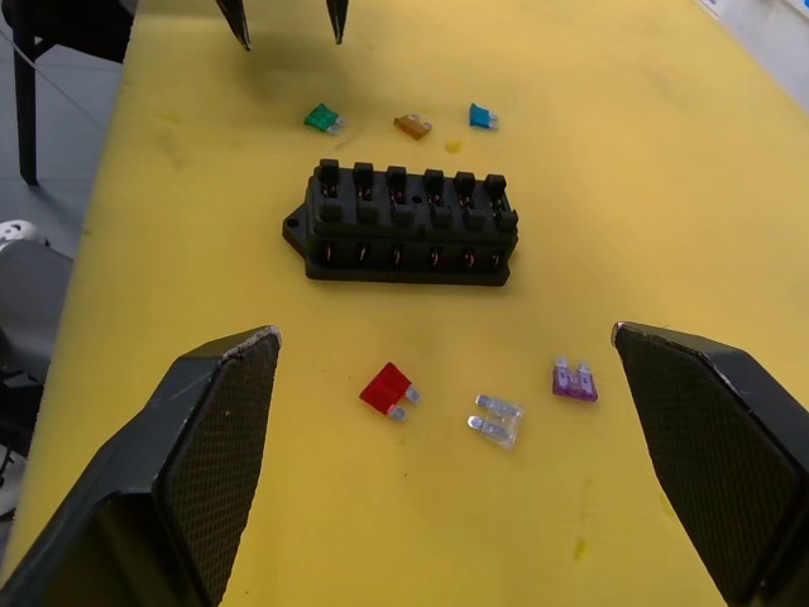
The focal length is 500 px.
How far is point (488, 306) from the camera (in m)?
0.227
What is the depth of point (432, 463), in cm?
18.0
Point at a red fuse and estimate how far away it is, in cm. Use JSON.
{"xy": [388, 386], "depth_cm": 19.0}
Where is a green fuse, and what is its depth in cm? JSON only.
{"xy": [326, 120], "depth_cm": 27.9}
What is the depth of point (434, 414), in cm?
19.1
